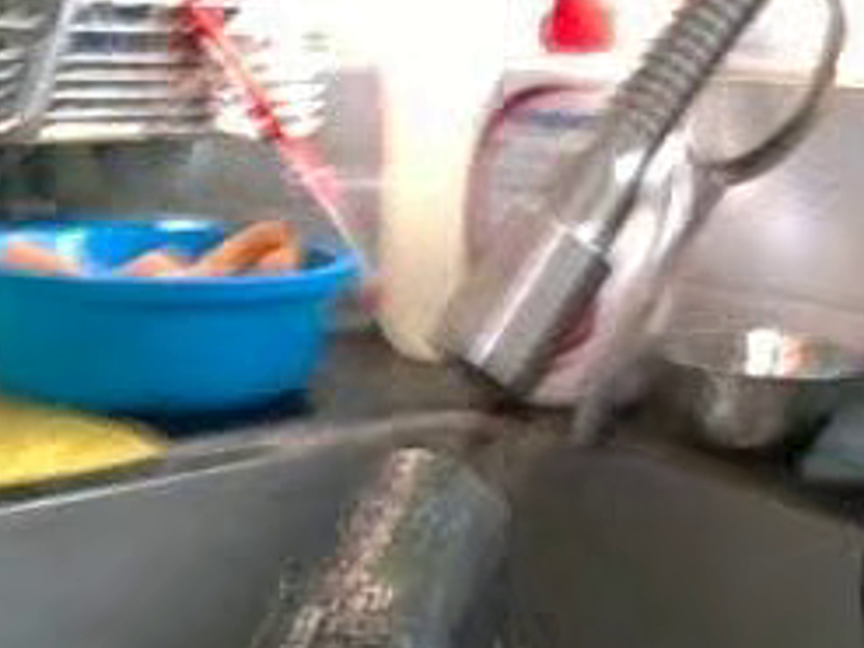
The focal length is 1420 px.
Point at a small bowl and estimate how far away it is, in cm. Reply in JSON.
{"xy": [750, 394], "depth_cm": 53.9}
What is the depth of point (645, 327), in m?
0.566
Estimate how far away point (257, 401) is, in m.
0.567
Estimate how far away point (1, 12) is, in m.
0.616
